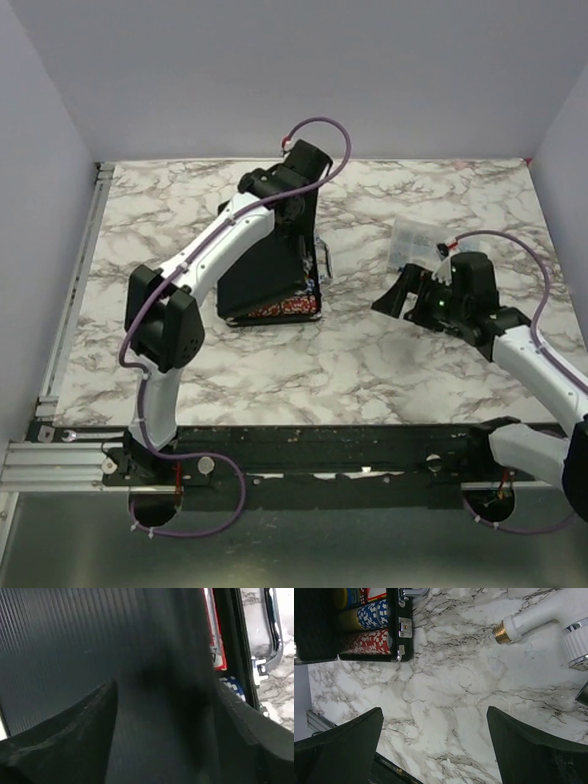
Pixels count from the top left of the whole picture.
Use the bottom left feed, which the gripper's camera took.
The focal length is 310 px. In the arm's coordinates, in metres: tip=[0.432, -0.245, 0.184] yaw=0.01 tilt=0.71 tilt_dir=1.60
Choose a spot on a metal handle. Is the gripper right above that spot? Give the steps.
Metal handle: pixel (266, 602)
Where the gripper would land: (165, 689)
Offset right in the picture ≈ 0.084 m
Offset up in the picture ≈ 0.038 m
Picture right, in the arm's axes = (cos(yaw), sin(yaw)) = (cos(0.01), sin(0.01)) = (1.000, 0.010)
Picture up, in the arm's axes = (-sin(yaw), cos(yaw)) = (-0.010, 1.000)
Move = offset right * picture right + offset up * picture up = 0.084 * (1.000, 0.010) + 0.038 * (-0.010, 1.000) = (0.084, 0.039) m
Target = tip + move = (0.432, -0.245) + (0.084, 0.039) = (0.516, -0.206) m
Distance to move = sqrt(0.084^2 + 0.039^2) = 0.093 m
Lined up (within 0.02 m)? 0.093 >= 0.02, so no
